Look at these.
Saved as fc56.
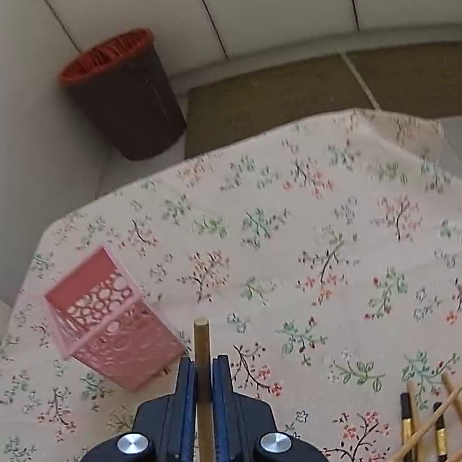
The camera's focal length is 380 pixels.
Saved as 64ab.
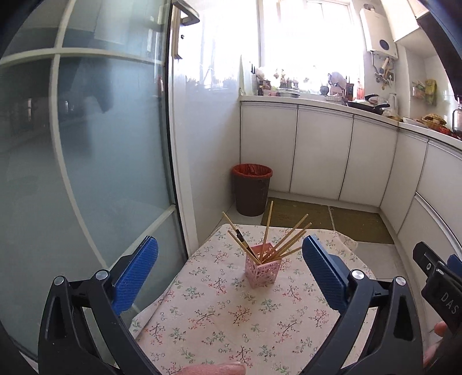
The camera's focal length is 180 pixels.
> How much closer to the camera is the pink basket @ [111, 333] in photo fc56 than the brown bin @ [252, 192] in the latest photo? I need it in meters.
0.832 metres
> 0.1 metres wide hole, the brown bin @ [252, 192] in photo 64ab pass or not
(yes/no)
no
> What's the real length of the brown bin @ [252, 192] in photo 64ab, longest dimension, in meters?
approximately 0.372 metres
